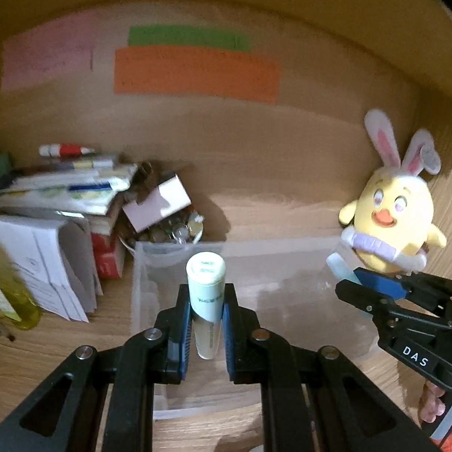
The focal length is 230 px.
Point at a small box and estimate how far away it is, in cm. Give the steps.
Position in the image: (158, 204)
Edge pixels: (130, 222), (184, 188)
Size in the image = sqrt((184 - 130)^2 + (222 - 188)^2) = 64 px
Real size: about 7.3 cm
Depth = focal length * real size / size in the image = 230 * 7.3 / 64 = 26.2 cm
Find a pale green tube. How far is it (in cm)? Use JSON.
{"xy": [206, 291], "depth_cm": 8.6}
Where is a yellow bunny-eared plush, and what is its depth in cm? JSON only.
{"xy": [392, 221], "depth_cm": 26.3}
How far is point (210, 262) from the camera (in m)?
0.091
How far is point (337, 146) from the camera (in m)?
0.306
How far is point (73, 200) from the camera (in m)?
0.172
